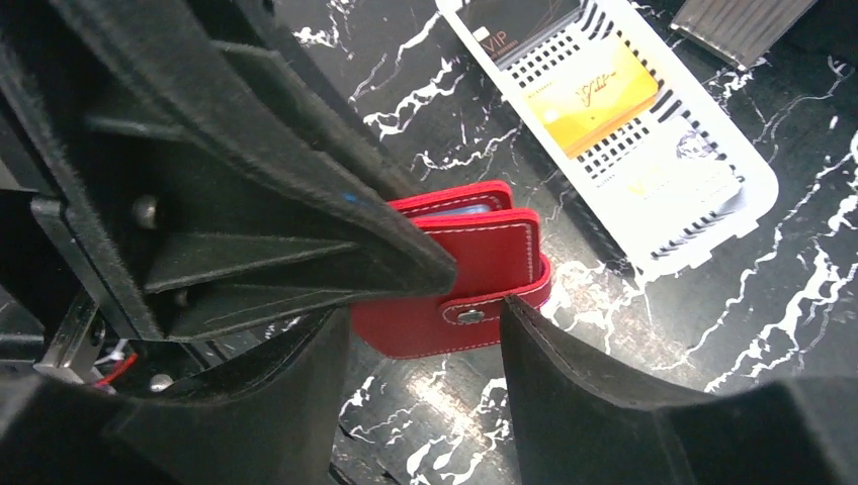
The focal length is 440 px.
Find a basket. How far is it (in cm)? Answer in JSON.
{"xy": [701, 232], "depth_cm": 30.0}
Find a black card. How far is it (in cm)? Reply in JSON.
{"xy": [505, 22], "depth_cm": 34.2}
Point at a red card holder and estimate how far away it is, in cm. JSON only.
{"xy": [412, 327], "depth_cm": 15.7}
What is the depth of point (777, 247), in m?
0.311
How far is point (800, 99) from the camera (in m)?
0.322
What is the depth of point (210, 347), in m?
0.367
